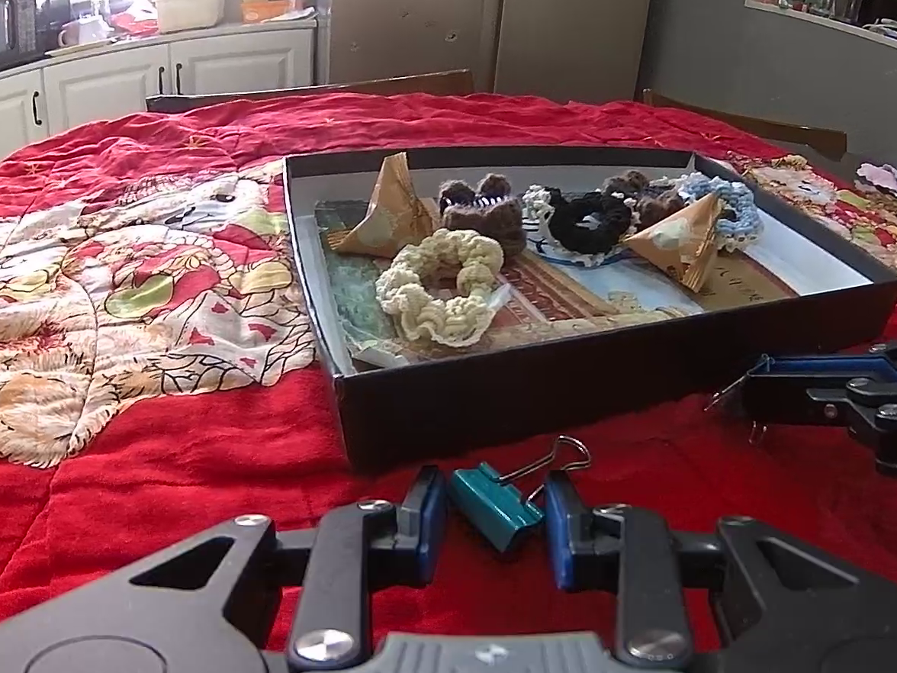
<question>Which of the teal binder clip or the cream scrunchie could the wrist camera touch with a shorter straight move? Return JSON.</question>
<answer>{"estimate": "the teal binder clip"}</answer>
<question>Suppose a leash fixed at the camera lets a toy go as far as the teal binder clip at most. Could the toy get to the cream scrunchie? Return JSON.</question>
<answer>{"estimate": "no"}</answer>
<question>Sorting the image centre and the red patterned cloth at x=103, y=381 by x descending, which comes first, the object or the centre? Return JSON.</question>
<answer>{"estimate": "the centre"}</answer>
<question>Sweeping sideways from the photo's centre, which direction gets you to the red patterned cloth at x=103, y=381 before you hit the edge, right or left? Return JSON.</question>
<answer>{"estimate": "left"}</answer>
